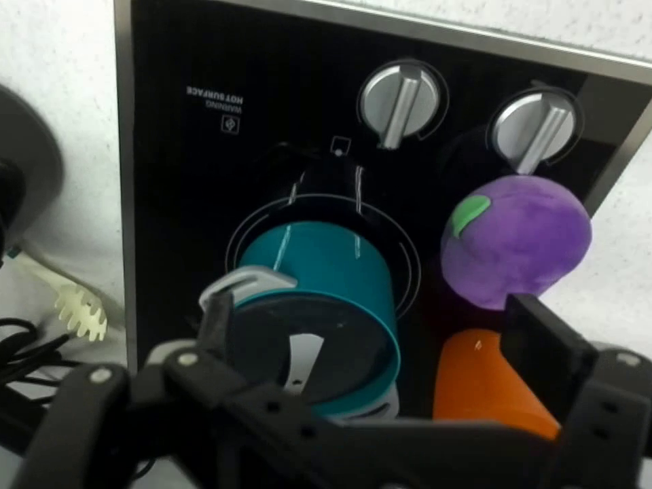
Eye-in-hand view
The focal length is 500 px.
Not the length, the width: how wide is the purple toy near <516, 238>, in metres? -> 0.081 metres
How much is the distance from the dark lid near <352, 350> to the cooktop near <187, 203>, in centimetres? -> 15.2 centimetres
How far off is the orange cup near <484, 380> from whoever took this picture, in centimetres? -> 33.1 centimetres
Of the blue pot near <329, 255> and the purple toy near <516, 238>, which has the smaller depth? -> the purple toy
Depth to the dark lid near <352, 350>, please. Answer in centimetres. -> 28.6 centimetres
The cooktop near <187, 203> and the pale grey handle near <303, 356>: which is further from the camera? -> the cooktop
